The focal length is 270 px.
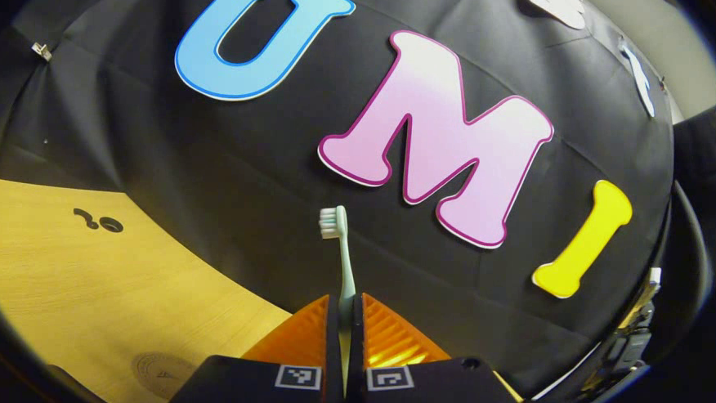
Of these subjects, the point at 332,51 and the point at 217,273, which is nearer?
the point at 332,51

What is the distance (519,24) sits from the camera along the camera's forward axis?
367 millimetres

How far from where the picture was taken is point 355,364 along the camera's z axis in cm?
7.1

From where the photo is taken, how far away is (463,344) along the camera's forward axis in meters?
0.456

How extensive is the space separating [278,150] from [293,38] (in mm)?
224

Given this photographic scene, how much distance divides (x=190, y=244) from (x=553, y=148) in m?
0.770

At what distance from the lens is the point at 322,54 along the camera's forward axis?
361 millimetres

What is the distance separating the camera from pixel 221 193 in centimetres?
41.4

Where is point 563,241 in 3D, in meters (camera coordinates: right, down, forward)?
(0.429, 0.105, 0.416)

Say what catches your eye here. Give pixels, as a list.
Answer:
- toothbrush (347, 280)

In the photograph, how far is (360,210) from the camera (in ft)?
1.340

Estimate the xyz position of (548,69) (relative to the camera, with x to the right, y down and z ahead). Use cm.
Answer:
(41.7, -30.5, 37.9)

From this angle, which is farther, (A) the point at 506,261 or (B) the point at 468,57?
(A) the point at 506,261

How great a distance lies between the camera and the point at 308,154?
0.392 m

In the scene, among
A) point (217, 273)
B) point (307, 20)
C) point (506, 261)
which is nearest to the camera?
point (307, 20)

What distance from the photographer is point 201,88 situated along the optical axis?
1.178 feet

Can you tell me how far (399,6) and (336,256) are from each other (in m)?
0.531

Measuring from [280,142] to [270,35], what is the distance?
22.4 cm
